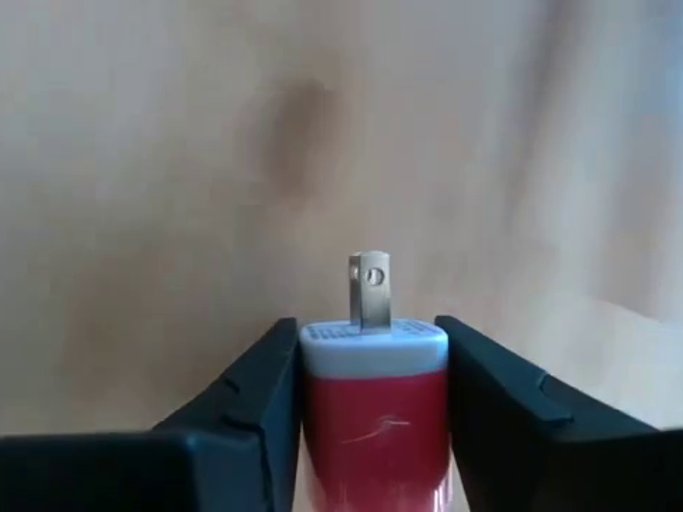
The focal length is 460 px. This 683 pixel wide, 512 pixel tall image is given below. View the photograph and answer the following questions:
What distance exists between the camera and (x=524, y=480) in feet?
0.213

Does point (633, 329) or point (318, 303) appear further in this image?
point (633, 329)

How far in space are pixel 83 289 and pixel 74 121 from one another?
37mm

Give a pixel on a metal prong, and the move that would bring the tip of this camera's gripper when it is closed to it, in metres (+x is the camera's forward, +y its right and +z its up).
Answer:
[369, 290], offset (-0.017, -0.003, 0.012)

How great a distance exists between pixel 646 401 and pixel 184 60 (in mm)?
196

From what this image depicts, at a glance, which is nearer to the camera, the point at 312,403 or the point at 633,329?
the point at 312,403

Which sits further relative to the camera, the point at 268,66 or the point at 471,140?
the point at 471,140

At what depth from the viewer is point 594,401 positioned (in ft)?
0.219

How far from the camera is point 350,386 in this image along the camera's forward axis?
0.083m

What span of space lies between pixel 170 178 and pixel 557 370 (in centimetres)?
13.6

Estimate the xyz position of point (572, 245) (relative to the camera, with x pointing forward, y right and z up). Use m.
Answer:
(0.162, 0.081, 0.004)

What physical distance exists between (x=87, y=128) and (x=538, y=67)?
142 mm

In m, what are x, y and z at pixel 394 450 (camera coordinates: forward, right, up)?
(0.084, 0.010, -0.035)

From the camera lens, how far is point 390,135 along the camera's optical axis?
133mm

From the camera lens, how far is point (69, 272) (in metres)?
0.098

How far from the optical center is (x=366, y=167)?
12.9 centimetres

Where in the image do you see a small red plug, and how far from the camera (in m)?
[376,414], 0.083 m

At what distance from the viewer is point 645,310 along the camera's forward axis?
0.177 meters

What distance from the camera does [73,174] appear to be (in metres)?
0.099
